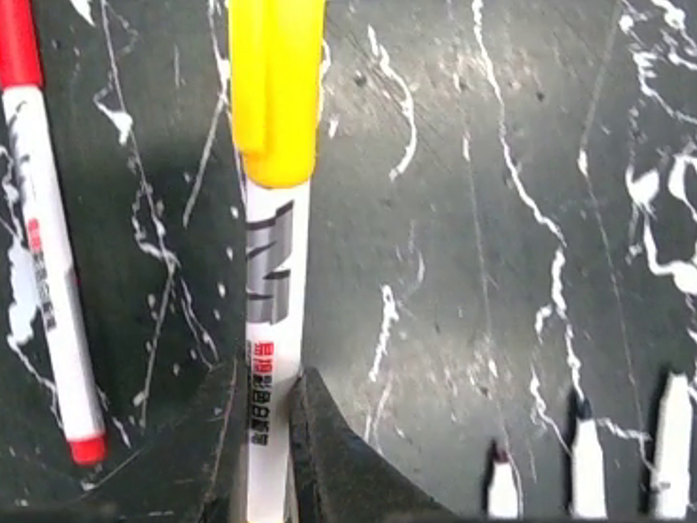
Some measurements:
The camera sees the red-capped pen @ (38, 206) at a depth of 7.2 inches.
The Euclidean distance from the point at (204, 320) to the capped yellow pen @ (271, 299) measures 3.5 inches.
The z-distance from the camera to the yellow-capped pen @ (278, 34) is 3.7 inches.
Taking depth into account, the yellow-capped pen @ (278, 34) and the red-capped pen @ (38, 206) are 4.6 inches apart.
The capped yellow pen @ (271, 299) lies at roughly 4.7 inches from the camera.
